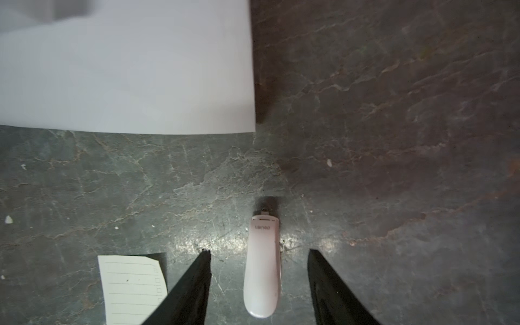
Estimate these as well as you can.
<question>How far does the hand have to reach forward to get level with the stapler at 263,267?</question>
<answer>That'd be 20 mm.</answer>
